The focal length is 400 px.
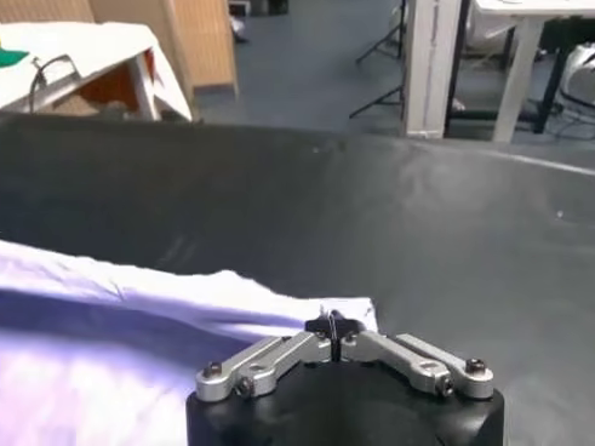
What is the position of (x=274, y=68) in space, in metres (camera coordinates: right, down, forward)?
(-0.180, -1.221, 3.183)

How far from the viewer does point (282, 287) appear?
0.346 metres

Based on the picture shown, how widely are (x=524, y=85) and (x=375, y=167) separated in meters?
1.060

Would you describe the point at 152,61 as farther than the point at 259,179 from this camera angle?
Yes

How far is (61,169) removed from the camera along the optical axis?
1.750 feet

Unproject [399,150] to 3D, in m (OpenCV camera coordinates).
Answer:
(0.130, -0.092, 0.506)

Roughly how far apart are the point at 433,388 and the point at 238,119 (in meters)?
2.493

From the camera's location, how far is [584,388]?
0.258 meters

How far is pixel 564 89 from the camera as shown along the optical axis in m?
2.334

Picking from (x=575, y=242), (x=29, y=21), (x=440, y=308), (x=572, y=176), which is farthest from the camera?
(x=29, y=21)

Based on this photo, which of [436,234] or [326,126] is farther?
[326,126]

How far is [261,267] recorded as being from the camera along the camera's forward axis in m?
0.368

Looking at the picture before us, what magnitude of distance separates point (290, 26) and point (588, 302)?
4422 millimetres

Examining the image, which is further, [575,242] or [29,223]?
[29,223]

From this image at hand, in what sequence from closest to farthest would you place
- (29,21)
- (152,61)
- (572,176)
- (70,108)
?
(572,176)
(152,61)
(70,108)
(29,21)

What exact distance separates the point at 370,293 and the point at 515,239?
157 mm

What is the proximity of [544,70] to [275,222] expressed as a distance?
3082 mm

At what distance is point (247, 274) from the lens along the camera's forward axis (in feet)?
1.190

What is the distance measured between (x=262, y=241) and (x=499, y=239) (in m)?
0.228

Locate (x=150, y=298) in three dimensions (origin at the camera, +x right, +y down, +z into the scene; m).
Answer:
(-0.095, 0.049, 0.260)

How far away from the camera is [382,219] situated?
16.01 inches

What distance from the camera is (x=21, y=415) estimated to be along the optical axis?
0.269 m

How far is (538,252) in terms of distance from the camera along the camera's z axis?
1.164ft
